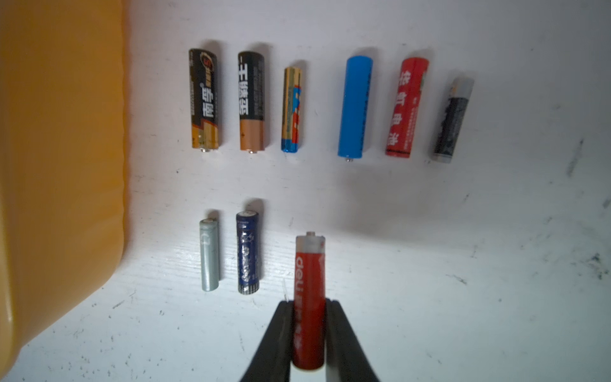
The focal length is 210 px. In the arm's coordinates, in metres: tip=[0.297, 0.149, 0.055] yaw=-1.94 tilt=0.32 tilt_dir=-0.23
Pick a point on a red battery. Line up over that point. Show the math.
Red battery: at (414, 67)
Going straight down, the gripper lands at: (305, 312)
Offset right in the picture ≈ 0.053 m
Offset up in the picture ≈ 0.105 m
Picture right, in the arm's axes = (cos(yaw), sin(yaw)) = (cos(-1.94), sin(-1.94)) = (-0.361, -0.933)
Picture up, in the arm's axes = (-sin(yaw), cos(yaw)) = (0.933, -0.361)
Move = offset right · picture right + offset up · picture up = 0.053 · (-0.361, -0.933) + 0.105 · (0.933, -0.361) = (0.079, -0.087) m
New position = tip + move = (0.297, 0.149) + (0.079, -0.087) = (0.376, 0.062) m
Length of the move = √(0.079² + (-0.087)²) = 0.118 m
Lined up before moving (within 0.02 m)? 0.118 ≥ 0.02, so no
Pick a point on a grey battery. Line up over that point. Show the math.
Grey battery: at (461, 89)
Going straight down, the gripper lands at: (305, 312)
Offset right in the picture ≈ 0.080 m
Offset up in the picture ≈ 0.096 m
Picture right, in the arm's axes = (cos(yaw), sin(yaw)) = (cos(-1.94), sin(-1.94)) = (-0.361, -0.933)
Picture up, in the arm's axes = (-sin(yaw), cos(yaw)) = (0.933, -0.361)
Move = offset right · picture right + offset up · picture up = 0.080 · (-0.361, -0.933) + 0.096 · (0.933, -0.361) = (0.061, -0.109) m
New position = tip + move = (0.297, 0.149) + (0.061, -0.109) = (0.358, 0.040) m
Length of the move = √(0.061² + (-0.109)²) = 0.125 m
Lined up before moving (within 0.02 m)? 0.125 ≥ 0.02, so no
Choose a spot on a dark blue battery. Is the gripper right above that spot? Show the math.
Dark blue battery: at (359, 64)
Going straight down, the gripper lands at: (305, 312)
Offset right in the picture ≈ 0.025 m
Offset up in the picture ≈ 0.106 m
Picture right, in the arm's axes = (cos(yaw), sin(yaw)) = (cos(-1.94), sin(-1.94)) = (-0.361, -0.933)
Picture up, in the arm's axes = (-sin(yaw), cos(yaw)) = (0.933, -0.361)
Move = offset right · picture right + offset up · picture up = 0.025 · (-0.361, -0.933) + 0.106 · (0.933, -0.361) = (0.090, -0.062) m
New position = tip + move = (0.297, 0.149) + (0.090, -0.062) = (0.387, 0.087) m
Length of the move = √(0.090² + (-0.062)²) = 0.109 m
Lined up (within 0.02 m)? 0.109 ≥ 0.02, so no
